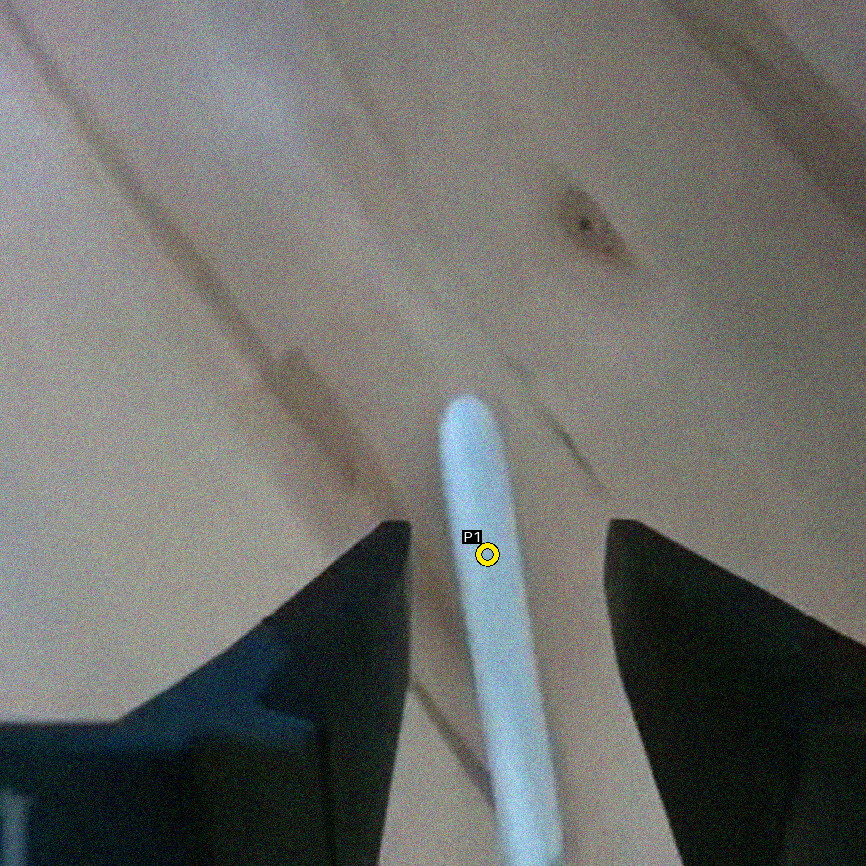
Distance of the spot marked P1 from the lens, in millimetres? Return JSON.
{"value_mm": 154}
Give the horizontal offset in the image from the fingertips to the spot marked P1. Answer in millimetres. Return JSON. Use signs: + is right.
{"right_mm": -4}
